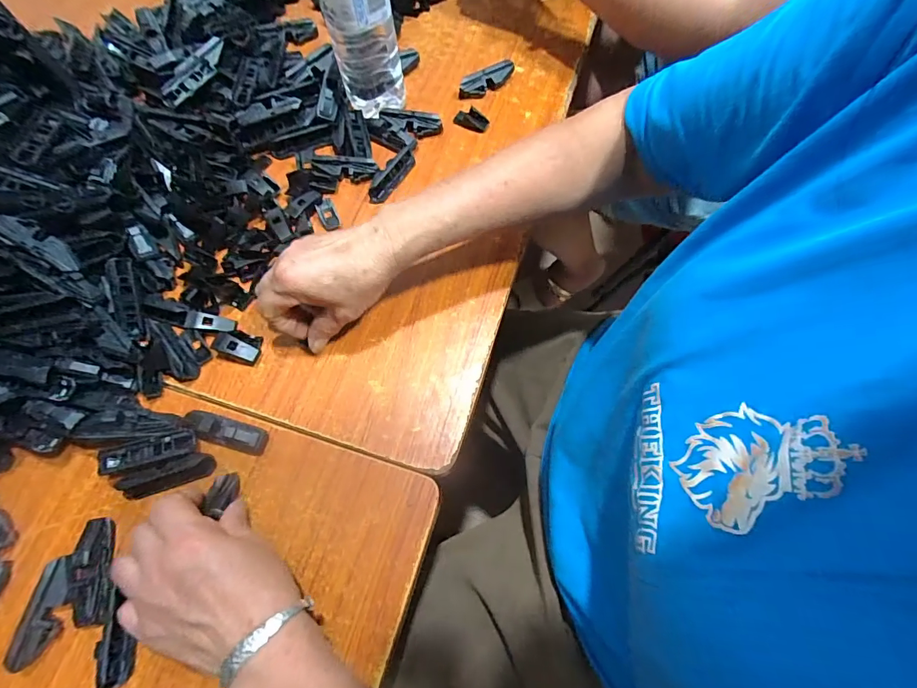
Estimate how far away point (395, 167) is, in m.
0.456
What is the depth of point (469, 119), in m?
0.485
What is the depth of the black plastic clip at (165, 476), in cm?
35.0
